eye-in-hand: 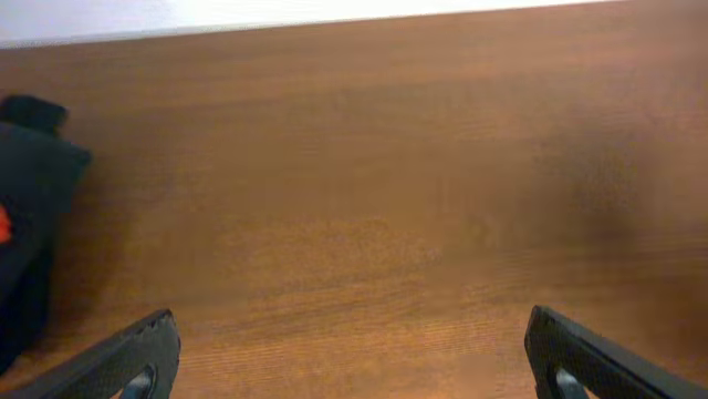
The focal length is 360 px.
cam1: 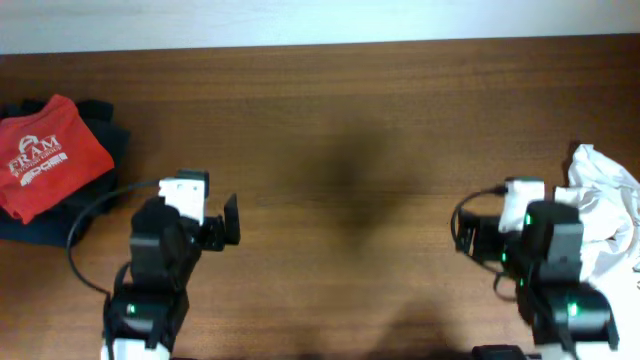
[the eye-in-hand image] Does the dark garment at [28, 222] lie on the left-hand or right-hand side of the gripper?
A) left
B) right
A
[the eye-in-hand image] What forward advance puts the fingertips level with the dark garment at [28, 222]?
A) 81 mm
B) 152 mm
B
